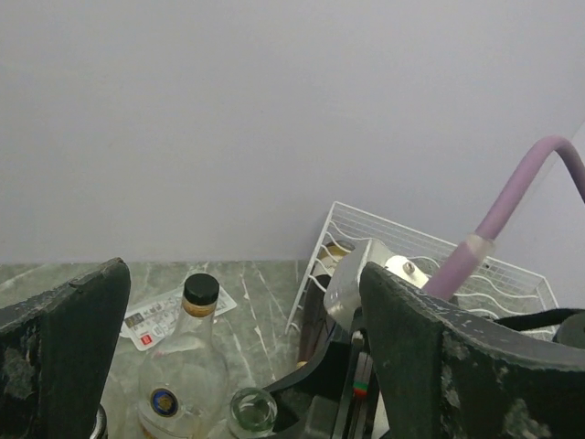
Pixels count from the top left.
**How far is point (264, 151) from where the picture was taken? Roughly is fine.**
63cm

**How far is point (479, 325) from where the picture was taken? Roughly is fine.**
9cm

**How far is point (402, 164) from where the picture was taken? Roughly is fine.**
74cm

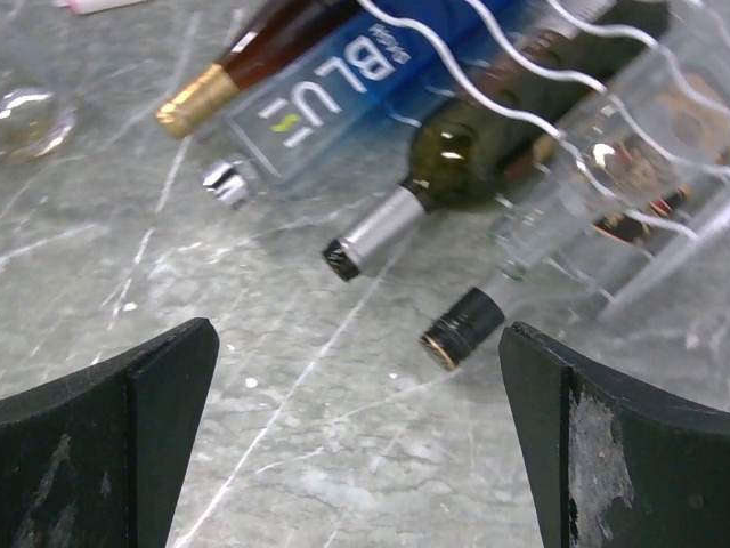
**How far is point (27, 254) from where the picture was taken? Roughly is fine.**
39cm

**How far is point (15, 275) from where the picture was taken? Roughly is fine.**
39cm

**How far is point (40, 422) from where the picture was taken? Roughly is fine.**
8cm

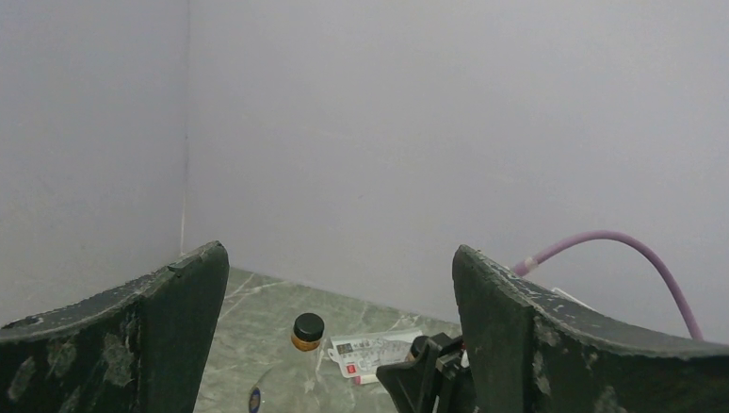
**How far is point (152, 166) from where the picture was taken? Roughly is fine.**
60cm

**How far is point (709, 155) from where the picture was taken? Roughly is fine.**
62cm

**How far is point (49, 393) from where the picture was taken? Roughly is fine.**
6cm

